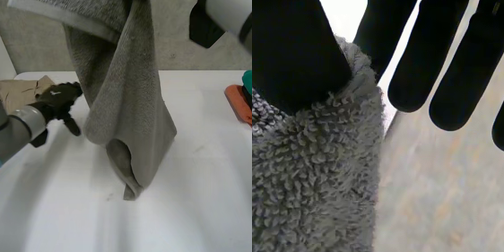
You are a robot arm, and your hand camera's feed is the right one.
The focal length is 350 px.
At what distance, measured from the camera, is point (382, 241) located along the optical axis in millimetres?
826

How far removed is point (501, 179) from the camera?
0.697 metres

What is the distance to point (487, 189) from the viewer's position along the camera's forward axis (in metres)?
0.709

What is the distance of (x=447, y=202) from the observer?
0.757 m

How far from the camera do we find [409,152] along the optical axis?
889 millimetres

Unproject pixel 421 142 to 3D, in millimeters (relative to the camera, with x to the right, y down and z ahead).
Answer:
(110, 40, 875)

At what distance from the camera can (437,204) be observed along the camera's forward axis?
2.531ft

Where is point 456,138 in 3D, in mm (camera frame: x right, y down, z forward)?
(182, 29, 814)

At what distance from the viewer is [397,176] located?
2.892ft

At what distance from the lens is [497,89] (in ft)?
2.593

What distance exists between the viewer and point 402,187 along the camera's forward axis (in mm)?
855

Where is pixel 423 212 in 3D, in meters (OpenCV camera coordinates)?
(0.103, 0.196, 0.785)
